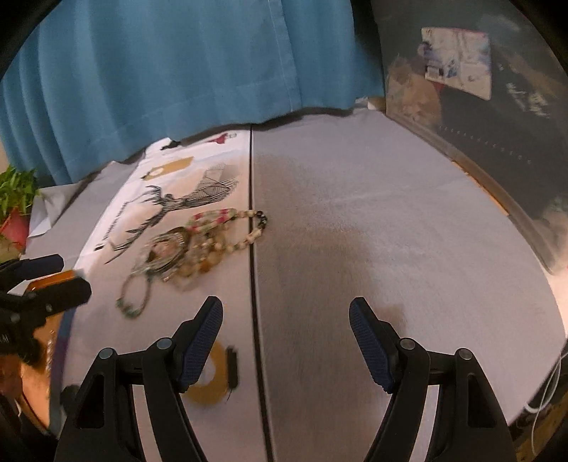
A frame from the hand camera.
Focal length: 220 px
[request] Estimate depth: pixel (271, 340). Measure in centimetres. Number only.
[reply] 14.9
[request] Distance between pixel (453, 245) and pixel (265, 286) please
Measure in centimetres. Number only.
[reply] 19.6
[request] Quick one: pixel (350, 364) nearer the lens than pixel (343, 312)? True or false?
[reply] true
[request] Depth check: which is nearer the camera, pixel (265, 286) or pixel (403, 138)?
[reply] pixel (265, 286)
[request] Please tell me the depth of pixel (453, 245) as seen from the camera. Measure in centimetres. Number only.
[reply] 18.0
